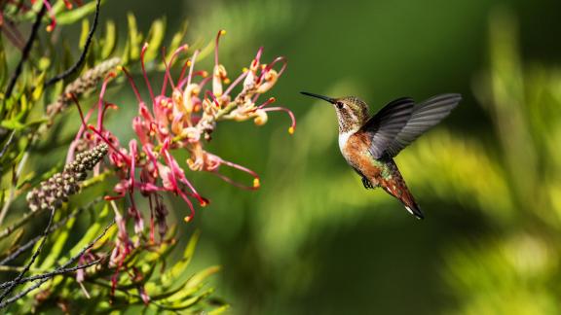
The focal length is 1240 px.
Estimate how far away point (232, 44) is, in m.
0.79
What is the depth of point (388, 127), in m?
0.67
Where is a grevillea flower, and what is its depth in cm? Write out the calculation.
Position in the image: (180, 130)
Opposite edges: (106, 198), (283, 58)
Span in pixels = √((283 − 106)² + (198 − 58)²) = 226 px
Real span ≈ 9.6 cm
Depth = focal length × real span ÷ span in pixels = 1240 × 9.6 ÷ 226 = 52.7 cm
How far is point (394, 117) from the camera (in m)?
0.65
